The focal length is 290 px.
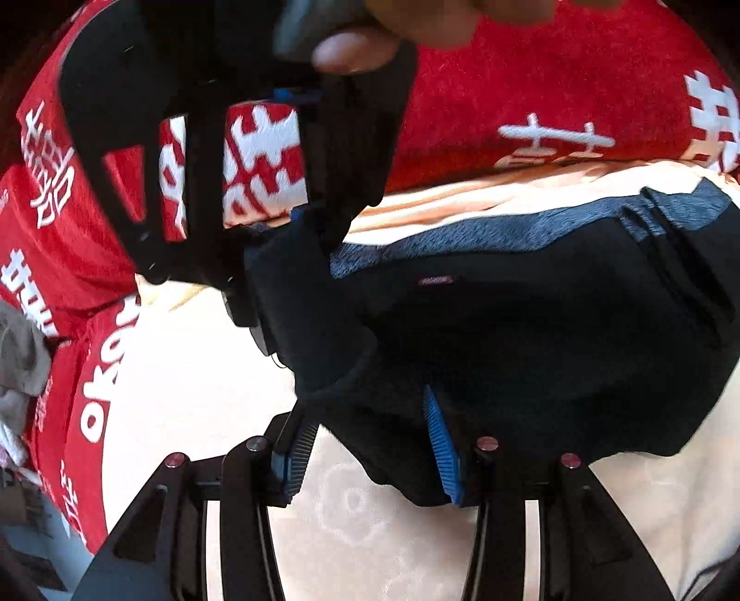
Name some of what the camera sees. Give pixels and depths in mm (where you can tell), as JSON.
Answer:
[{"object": "grey garment", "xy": [18, 361]}, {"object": "black pants", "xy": [532, 338], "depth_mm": 151}, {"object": "peach cloth", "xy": [194, 369], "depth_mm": 226}, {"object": "grey-blue waistband", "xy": [485, 230]}]

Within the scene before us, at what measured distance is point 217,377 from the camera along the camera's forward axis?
215 millimetres

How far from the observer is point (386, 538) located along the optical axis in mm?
127

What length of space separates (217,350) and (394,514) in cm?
19.8

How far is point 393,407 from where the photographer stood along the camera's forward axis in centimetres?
13.4

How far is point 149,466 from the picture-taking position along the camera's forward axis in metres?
0.177

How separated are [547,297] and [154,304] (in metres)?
0.423

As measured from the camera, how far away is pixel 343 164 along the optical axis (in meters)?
0.077

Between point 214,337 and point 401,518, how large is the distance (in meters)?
0.219

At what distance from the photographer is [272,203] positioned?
0.230 meters

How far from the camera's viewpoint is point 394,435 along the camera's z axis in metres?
0.129

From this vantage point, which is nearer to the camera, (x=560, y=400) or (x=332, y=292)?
(x=332, y=292)

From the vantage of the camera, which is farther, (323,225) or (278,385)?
(278,385)

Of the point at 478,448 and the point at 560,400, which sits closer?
the point at 478,448

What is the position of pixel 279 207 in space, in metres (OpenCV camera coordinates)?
(-0.083, -0.095, 0.234)

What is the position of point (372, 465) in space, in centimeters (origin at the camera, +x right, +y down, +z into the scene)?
(0.0, 7.5, 12.8)

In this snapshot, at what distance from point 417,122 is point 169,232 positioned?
270 millimetres

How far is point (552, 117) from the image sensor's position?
0.542 ft
